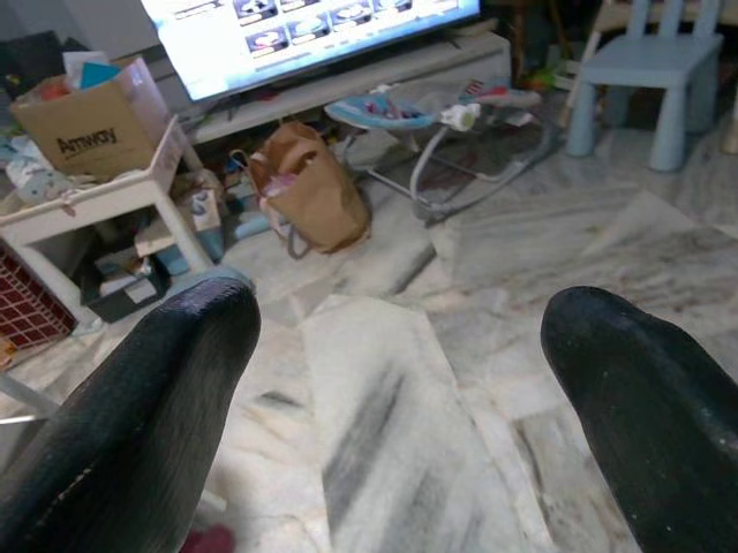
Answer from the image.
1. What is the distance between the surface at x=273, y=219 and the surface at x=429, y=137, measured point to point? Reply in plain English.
Approximately 0.53 metres.
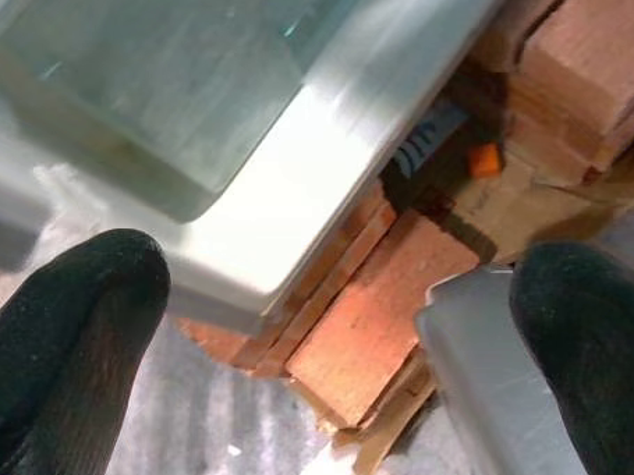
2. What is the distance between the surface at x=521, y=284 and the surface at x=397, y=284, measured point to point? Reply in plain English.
Approximately 0.48 metres.
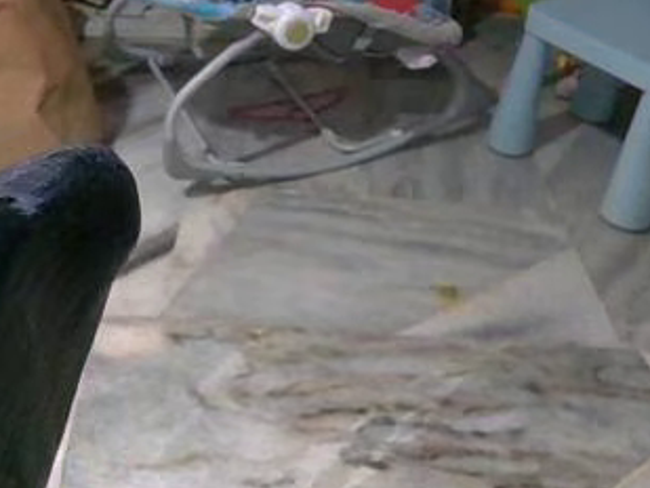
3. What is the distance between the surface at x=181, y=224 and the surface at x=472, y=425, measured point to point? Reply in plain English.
Approximately 0.55 metres.
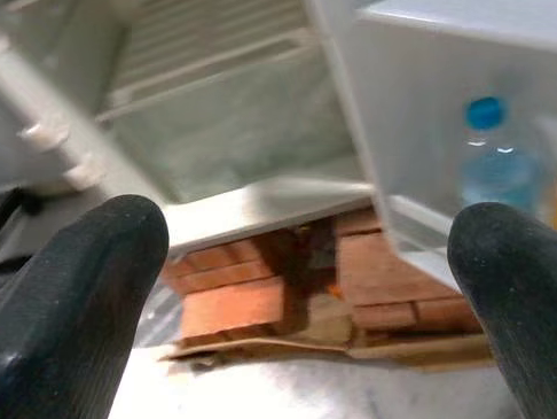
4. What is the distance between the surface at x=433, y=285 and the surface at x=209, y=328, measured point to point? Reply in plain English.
Approximately 0.40 metres.
